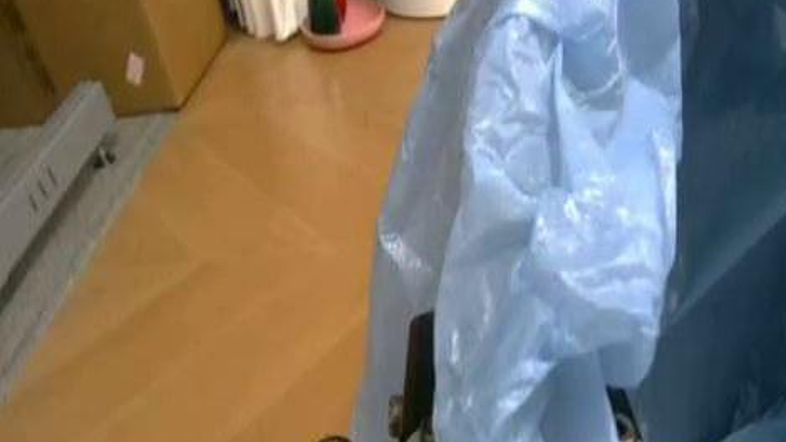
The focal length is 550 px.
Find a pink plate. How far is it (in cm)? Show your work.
Location: (364, 17)
Edges: (308, 44), (382, 5)
Apparent span = sqrt((382 - 308)**2 + (44 - 5)**2) = 84 px
Physical span ~ 22.0 cm
Distance = focal length * physical span / apparent span = 550 * 22.0 / 84 = 144.0 cm
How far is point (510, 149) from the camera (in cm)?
8.8
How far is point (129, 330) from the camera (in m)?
0.776
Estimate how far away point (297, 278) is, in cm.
81.3
